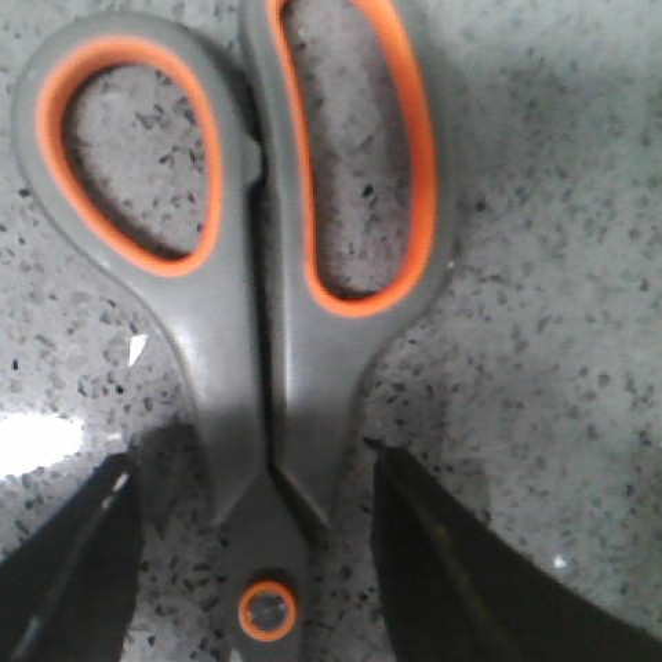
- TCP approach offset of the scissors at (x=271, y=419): 1.3 centimetres.
